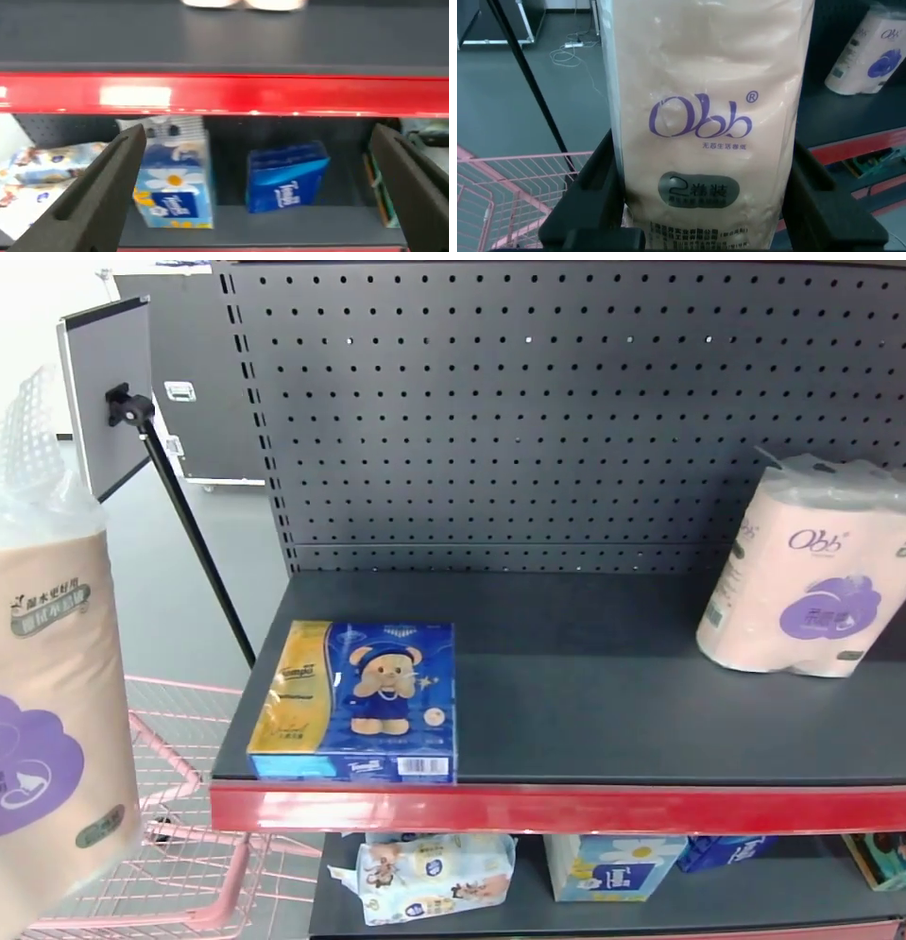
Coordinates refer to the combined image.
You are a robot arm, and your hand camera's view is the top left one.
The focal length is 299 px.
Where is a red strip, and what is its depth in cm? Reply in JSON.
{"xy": [235, 91], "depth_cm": 28.2}
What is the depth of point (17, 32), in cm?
33.0
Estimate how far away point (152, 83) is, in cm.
27.9
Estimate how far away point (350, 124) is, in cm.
72.5
